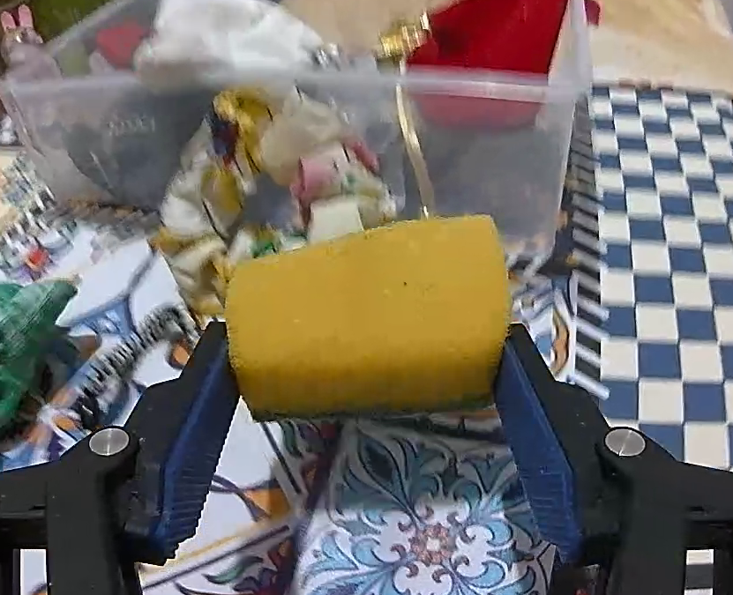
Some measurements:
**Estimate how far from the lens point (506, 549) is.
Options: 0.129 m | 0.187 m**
0.129 m

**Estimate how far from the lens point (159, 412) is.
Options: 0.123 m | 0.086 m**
0.086 m

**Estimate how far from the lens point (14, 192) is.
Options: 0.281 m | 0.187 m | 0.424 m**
0.281 m

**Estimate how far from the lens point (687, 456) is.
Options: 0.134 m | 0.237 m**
0.134 m

